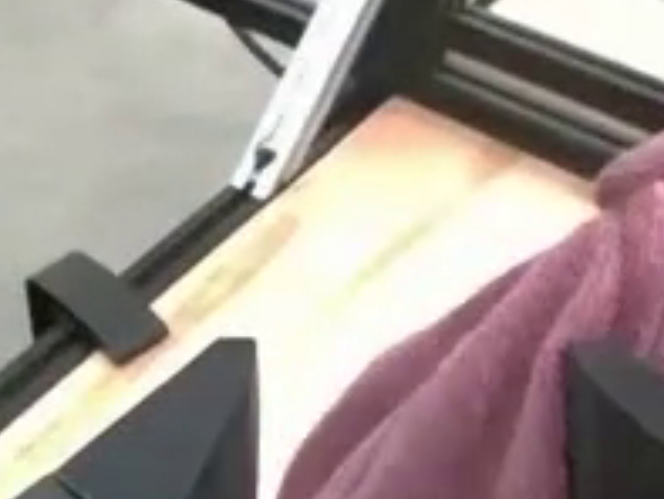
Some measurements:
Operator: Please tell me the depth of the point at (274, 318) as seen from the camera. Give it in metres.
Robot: It's 0.444 meters away.
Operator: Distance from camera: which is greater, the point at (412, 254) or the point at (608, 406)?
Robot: The point at (412, 254) is deeper.
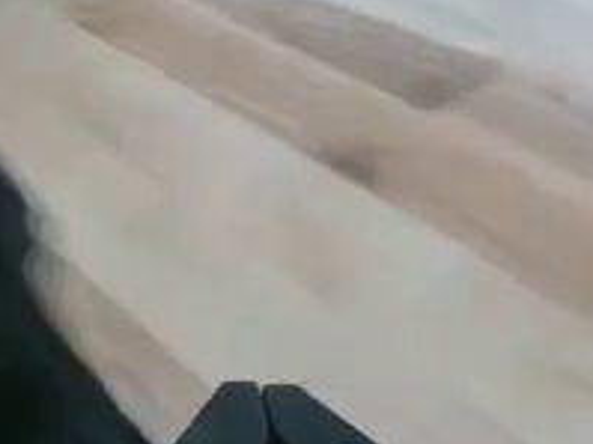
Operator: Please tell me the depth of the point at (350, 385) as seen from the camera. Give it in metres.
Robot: It's 0.268 meters away.
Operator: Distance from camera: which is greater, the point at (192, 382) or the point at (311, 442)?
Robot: The point at (192, 382) is deeper.
